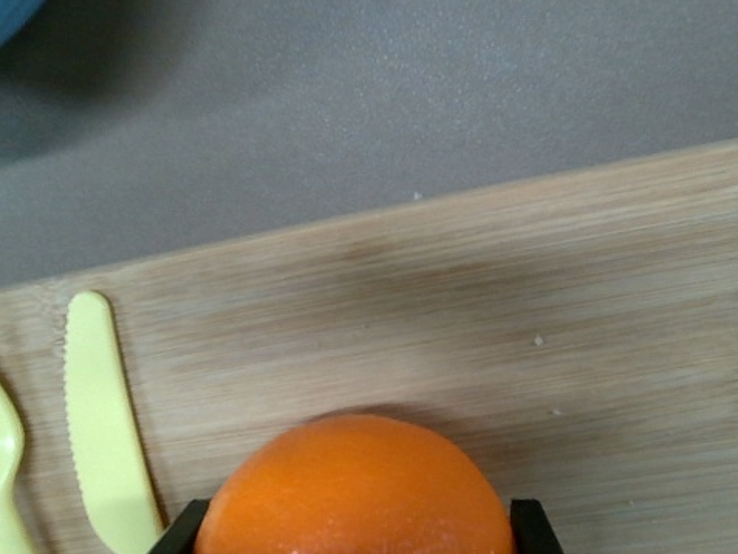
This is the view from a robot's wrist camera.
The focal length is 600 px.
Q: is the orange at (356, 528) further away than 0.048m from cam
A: yes
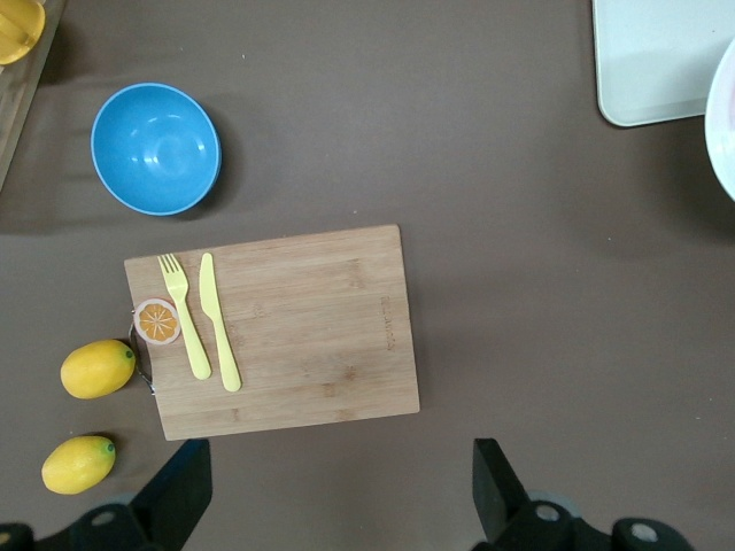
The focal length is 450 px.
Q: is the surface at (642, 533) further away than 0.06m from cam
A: yes
